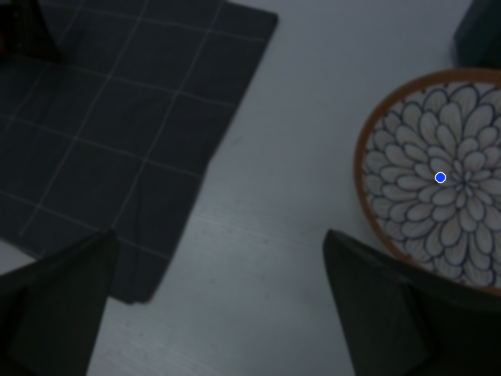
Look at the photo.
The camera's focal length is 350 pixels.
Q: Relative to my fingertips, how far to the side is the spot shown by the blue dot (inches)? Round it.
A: From here, 8 in right.
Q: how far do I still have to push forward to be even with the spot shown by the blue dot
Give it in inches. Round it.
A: About 5 in, forward only.
